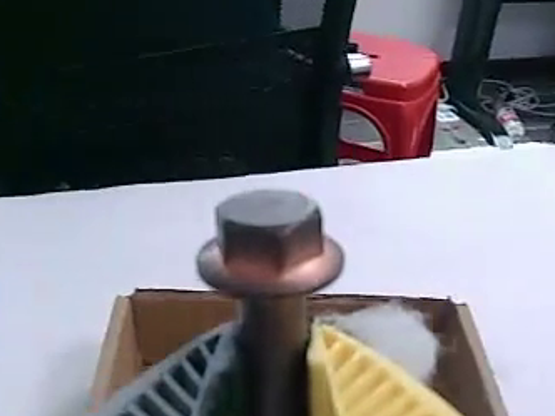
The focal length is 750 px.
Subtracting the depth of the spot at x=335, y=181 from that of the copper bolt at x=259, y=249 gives -441 millimeters.
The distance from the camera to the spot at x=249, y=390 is 123 millimeters.
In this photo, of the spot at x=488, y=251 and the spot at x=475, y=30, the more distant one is the spot at x=475, y=30.
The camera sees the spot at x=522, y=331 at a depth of 421 millimeters.
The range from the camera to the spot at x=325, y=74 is 951 millimeters.
